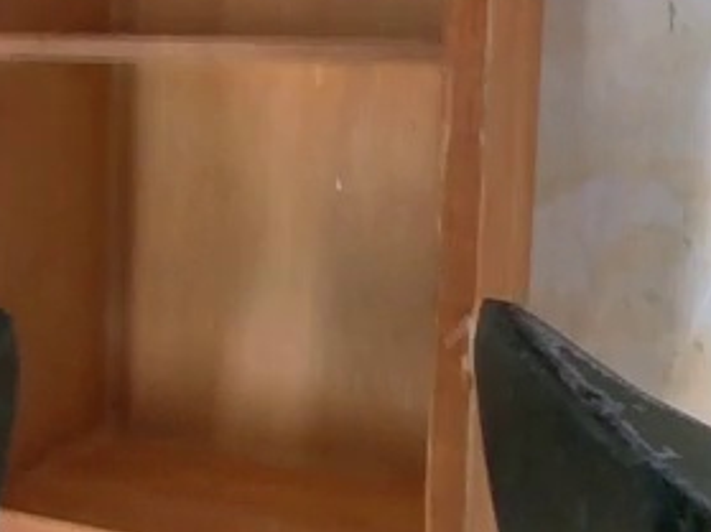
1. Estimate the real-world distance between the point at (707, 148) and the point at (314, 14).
7.7cm
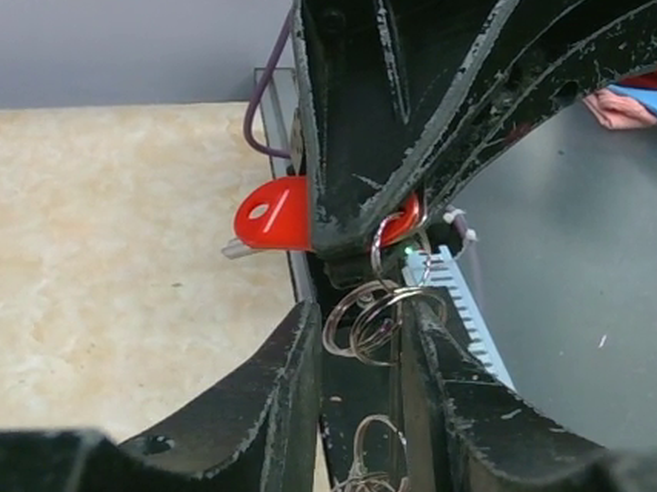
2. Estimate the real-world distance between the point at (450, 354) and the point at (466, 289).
39.9cm
